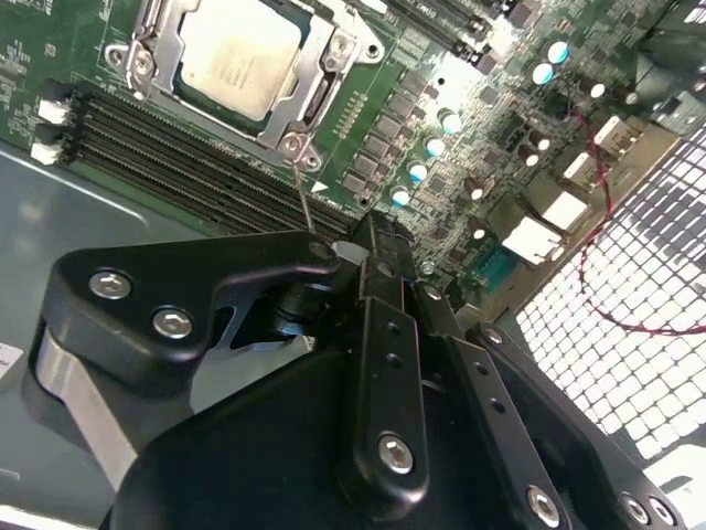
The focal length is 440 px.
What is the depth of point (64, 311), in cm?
6.5
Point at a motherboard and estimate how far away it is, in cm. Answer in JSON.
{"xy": [445, 115], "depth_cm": 19.2}
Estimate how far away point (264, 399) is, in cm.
7.0
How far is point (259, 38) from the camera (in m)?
0.17
